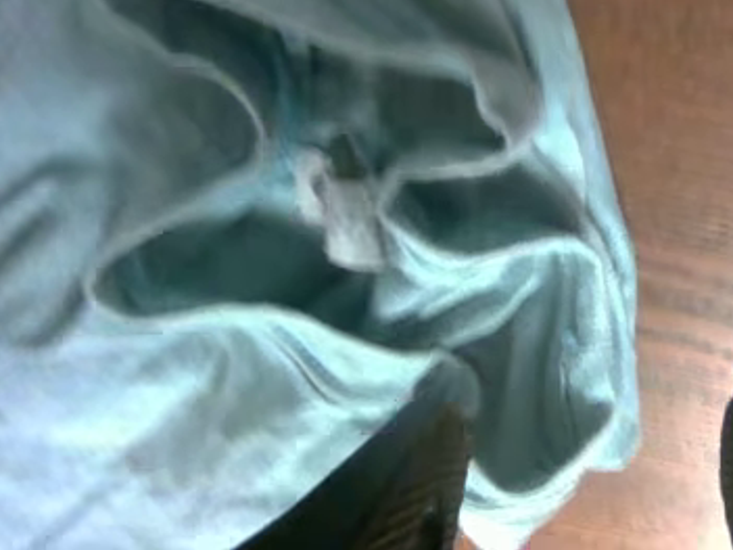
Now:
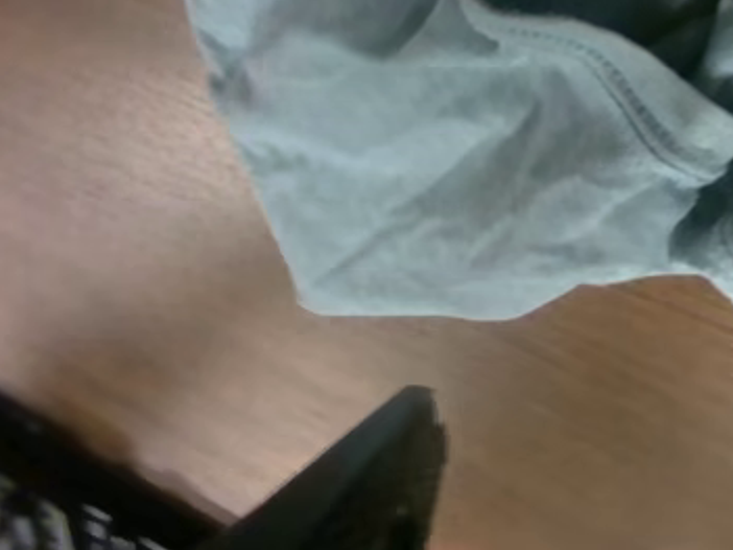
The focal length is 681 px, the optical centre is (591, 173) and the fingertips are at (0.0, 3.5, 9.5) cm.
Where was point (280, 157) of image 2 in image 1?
out of view
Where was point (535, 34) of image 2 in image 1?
[195, 316]
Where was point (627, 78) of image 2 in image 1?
[296, 337]
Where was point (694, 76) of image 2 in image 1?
[360, 324]
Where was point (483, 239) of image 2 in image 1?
[183, 497]
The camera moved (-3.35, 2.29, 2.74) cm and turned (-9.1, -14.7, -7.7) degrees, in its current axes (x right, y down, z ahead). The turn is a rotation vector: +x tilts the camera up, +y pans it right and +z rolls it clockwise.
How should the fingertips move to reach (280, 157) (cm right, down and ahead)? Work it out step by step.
In image 1: out of view, so can't triangulate
Depth ~ 20.1 cm
Right of the camera = (x - centre x) * depth / focal length = (280 - 591) * 20.1 / 681 = -9.2 cm
Down from the camera = (y - centre y) * depth / focal length = (157 - 173) * 20.1 / 681 = -0.5 cm
From the fingertips = (right, down, depth) - fingertips = (-9.2, -0.5, 20.1) - (0.0, 3.5, 9.5) = (-9.2, -4.0, 10.6) cm
Between the fingers? no
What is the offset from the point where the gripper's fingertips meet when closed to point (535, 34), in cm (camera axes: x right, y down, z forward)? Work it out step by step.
In image 1: (195, 316)
Lens distortion: small
With the camera's turn undone = (195, 316) rotated by (9.1, 14.7, 7.7) degrees = (399, 160)
Disparity in x = 399 - 535 = -136 px
Pixels from centre = 399 - 591 = -192 px
Depth = (focal length * move right - pixels from centre * move ahead) / disparity = (681 * (-3.35) - (-192) * 2.74) / (-136) = (-2281.35 - (-526.08)) / (-136) = -1755.27 / (-136) = 12.9 cm
Right of the camera = (x - centre x) * depth / focal length = (535 - 591) * 12.9 / 681 = -1.1 cm
Down from the camera = (y - centre y) * depth / focal length = (34 - 173) * 12.9 / 681 = -2.6 cm
From the fingertips = (right, down, depth) - fingertips = (-1.1, -2.6, 12.9) - (0.0, 3.5, 9.5) = (-1.1, -6.1, 3.4) cm
Between the fingers? no
